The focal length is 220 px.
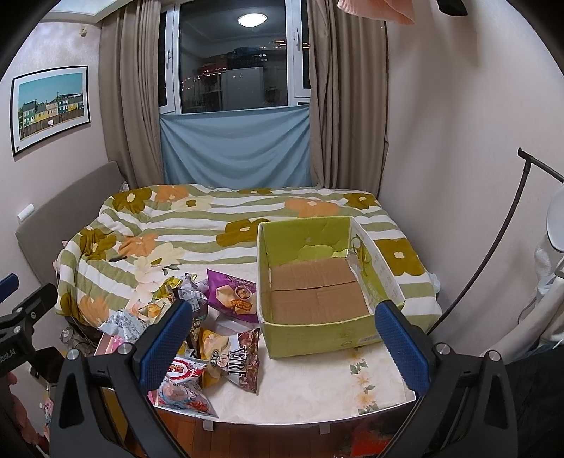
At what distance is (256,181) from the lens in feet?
5.610

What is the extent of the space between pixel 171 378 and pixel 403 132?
151.1cm

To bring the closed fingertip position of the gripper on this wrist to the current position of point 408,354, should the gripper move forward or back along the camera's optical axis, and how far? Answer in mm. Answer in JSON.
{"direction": "back", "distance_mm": 57}

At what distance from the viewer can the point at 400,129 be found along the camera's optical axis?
43.18 inches

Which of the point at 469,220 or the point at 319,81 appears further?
the point at 319,81

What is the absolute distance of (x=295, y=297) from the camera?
495 mm

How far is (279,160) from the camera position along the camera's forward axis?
1622 mm

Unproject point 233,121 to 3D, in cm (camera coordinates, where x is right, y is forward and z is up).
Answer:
(-37.2, 142.4, 89.8)

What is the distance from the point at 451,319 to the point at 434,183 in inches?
26.01

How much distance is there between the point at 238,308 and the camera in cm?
41.1

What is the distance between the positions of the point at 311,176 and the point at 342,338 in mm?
1449

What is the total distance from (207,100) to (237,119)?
11.91 inches

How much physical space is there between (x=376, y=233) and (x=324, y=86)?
978mm

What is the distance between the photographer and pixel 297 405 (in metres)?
0.289

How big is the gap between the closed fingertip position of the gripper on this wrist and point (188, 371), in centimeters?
26.2

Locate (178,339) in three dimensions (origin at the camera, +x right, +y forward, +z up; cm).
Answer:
(-5.1, 8.8, -4.8)

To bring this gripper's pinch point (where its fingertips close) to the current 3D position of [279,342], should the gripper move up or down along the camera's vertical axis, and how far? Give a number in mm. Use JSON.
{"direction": "down", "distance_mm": 129}

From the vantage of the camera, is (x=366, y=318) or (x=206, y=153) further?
(x=206, y=153)

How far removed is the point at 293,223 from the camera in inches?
21.58

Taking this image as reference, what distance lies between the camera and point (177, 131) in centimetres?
142.1

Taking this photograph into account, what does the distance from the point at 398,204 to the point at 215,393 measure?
1382mm

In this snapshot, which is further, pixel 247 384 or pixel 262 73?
pixel 262 73

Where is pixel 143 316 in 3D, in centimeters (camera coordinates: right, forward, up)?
(-35.0, 43.6, -19.0)

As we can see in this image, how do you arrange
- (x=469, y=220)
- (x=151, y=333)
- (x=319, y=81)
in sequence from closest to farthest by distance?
(x=151, y=333)
(x=469, y=220)
(x=319, y=81)

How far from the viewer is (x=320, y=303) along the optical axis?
0.478 m

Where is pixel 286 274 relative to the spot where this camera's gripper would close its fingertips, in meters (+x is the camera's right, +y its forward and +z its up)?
(0.008, 0.425, -0.050)

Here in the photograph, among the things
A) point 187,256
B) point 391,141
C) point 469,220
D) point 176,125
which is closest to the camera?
point 469,220
